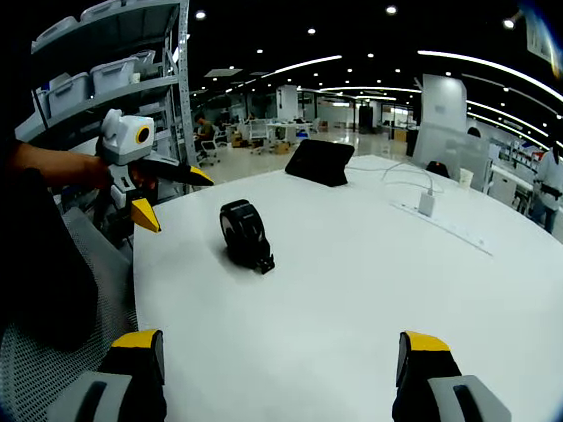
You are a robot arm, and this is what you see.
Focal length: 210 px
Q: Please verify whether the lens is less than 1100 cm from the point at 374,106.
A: yes
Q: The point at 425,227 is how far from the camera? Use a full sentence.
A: The range from the camera to the point at 425,227 is 38.9 cm.
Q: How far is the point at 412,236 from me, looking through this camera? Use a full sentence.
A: The depth of the point at 412,236 is 36.0 cm.
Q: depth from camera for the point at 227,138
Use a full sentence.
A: The camera sees the point at 227,138 at a depth of 506.7 cm.
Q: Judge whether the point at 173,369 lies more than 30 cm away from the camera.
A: no
